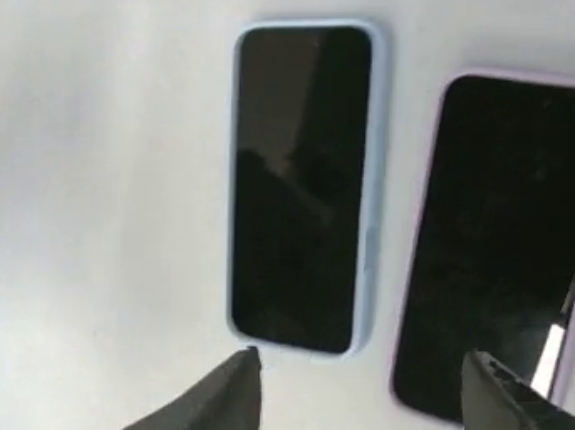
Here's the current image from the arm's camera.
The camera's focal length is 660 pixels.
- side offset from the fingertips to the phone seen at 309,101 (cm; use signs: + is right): -2.4
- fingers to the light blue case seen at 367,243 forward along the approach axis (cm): 11.6
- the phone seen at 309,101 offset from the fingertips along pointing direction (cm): 16.5
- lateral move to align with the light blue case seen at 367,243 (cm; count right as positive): 0.2
